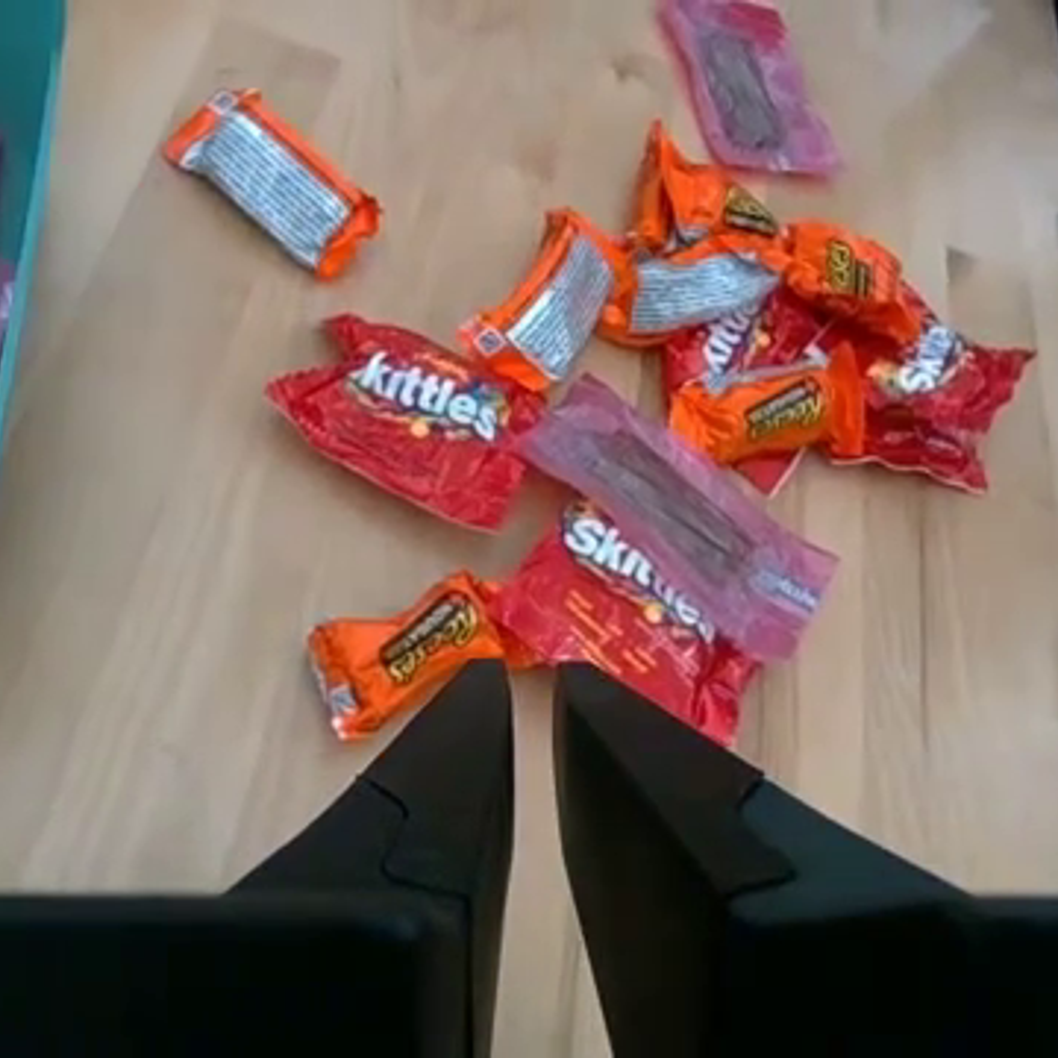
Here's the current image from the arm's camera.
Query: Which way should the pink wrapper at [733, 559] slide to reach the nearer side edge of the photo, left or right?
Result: right
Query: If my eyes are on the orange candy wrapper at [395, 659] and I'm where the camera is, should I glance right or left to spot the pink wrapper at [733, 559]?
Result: right
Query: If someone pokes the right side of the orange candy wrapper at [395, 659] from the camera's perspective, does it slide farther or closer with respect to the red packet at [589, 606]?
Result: farther
